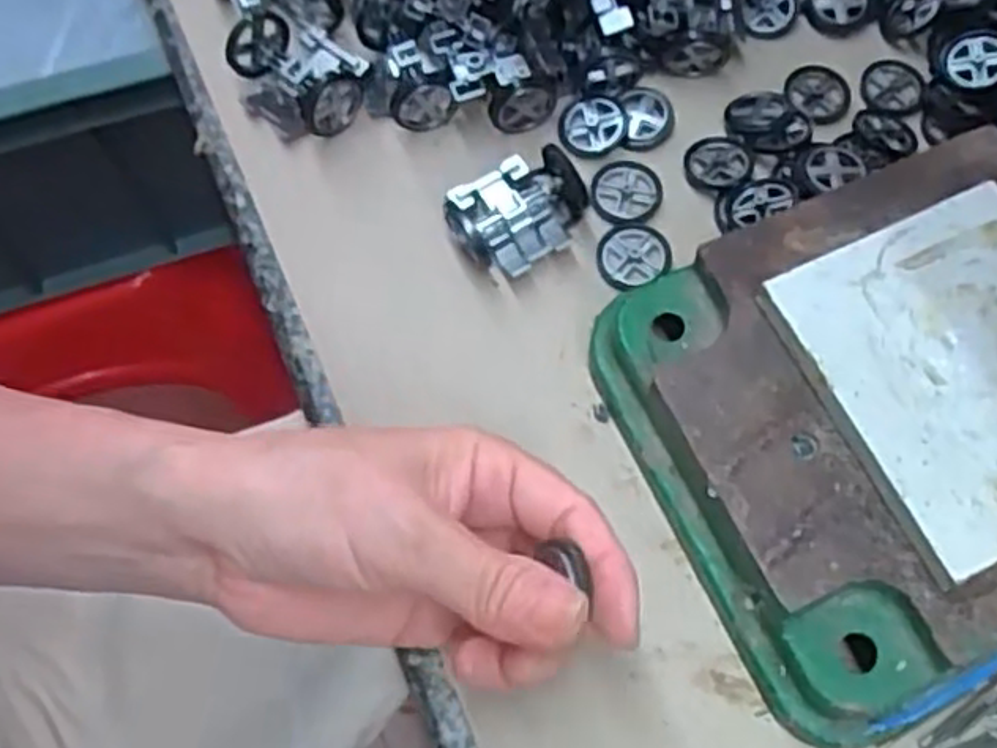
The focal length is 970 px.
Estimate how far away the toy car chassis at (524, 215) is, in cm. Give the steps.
Edges: (458, 250), (583, 181)
Physical size: about 5.3 cm
Apparent size = sqrt((583 - 458)^2 + (250 - 181)^2) = 143 px
Depth = focal length * physical size / apparent size = 970 * 5.3 / 143 = 36.0 cm
